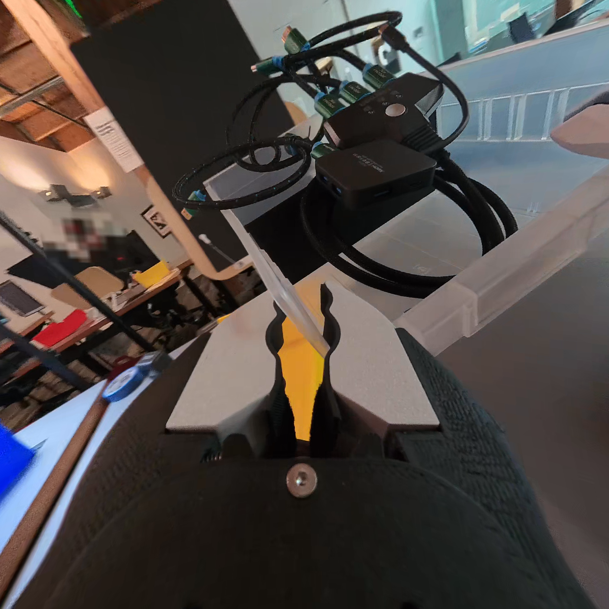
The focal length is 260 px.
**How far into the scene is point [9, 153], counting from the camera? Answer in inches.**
It's 145.7 in away.

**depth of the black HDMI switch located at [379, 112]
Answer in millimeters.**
About 198 mm.

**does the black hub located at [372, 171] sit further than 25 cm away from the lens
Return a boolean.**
False

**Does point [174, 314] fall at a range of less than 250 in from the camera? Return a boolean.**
True

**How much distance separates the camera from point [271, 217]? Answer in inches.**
It's roughly 8.3 in from the lens.

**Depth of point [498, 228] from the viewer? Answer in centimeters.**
About 16.9 cm.

